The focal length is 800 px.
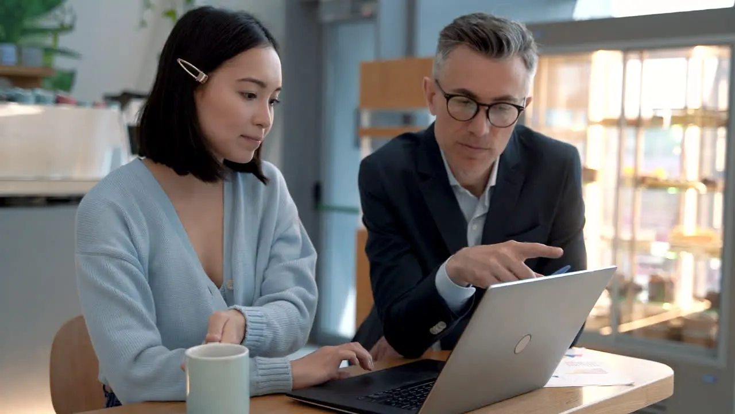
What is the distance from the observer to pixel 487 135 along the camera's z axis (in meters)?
1.57

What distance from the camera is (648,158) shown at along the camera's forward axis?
3.94 meters

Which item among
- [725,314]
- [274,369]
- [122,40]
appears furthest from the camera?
[122,40]

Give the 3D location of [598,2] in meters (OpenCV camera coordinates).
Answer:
(1.23, -1.08, 4.25)

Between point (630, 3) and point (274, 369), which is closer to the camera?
point (274, 369)

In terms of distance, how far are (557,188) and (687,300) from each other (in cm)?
237

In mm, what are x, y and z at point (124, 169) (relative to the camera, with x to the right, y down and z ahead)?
(-428, -66, 1410)

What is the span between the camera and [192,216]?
143cm

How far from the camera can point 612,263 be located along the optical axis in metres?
3.94

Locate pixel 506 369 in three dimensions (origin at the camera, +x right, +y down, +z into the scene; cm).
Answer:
(20, 24, 117)

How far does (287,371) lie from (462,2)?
378 centimetres

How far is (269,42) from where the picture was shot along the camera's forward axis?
4.75ft

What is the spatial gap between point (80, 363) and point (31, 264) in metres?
1.05

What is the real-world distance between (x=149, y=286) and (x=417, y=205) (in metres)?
0.60

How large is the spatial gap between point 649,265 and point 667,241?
0.49 feet

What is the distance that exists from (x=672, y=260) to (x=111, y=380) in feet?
10.7

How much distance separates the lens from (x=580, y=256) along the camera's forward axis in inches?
68.2

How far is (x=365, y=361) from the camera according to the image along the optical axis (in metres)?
1.35

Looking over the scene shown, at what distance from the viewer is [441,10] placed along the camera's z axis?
4.61 m

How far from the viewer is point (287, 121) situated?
5.34 m

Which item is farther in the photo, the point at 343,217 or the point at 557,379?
the point at 343,217

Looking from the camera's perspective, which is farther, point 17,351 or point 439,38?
point 17,351

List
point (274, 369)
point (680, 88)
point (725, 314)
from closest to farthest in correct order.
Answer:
point (274, 369) < point (725, 314) < point (680, 88)
